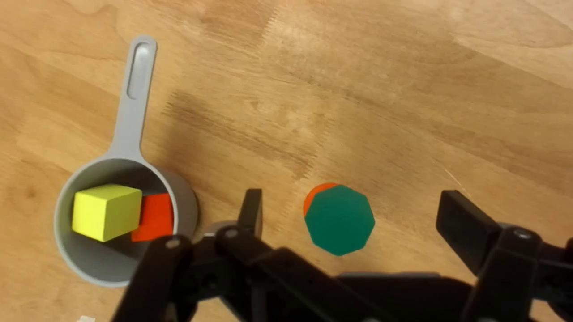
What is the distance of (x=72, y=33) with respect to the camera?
293 mm

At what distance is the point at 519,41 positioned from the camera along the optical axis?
259 millimetres

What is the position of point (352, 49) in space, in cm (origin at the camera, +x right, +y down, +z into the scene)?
(5.3, -9.3, 27.0)

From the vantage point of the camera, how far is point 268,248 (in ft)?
0.335

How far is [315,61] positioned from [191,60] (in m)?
0.106

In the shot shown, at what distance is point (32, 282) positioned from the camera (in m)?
0.282

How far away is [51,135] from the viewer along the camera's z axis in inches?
11.37

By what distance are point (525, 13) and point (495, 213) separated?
16.0 centimetres

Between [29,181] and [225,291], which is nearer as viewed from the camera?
[225,291]

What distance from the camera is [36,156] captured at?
28.9 centimetres

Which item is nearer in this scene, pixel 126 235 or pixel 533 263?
pixel 533 263

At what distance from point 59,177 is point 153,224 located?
0.373 feet

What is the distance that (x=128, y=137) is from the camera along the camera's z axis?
0.220 meters

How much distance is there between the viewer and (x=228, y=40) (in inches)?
11.02

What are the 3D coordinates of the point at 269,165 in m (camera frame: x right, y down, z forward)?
(-0.015, 0.002, 0.271)

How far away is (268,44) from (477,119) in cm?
17.9

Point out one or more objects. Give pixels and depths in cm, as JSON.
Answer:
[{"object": "yellow block", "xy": [106, 212], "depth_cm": 21.6}, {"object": "green block", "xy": [340, 220], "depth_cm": 18.2}]

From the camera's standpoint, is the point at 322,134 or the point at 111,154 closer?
the point at 111,154
